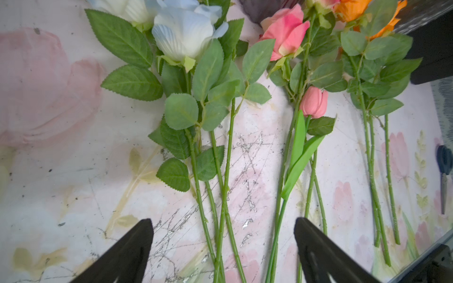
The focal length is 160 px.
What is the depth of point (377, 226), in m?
0.305
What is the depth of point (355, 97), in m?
0.325
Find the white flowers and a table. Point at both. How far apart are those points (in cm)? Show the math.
White flowers: at (186, 32), depth ≈ 13.7 cm
Table: at (61, 171), depth ≈ 15.4 cm
Gap across the image ≈ 17.1 cm
Depth gap = 15.4 - 13.7 = 1.7 cm
Total distance = sqrt(gap across the image^2 + depth gap^2) = sqrt(17.1^2 + 1.7^2) = 17.2 cm
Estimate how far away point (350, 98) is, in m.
0.325
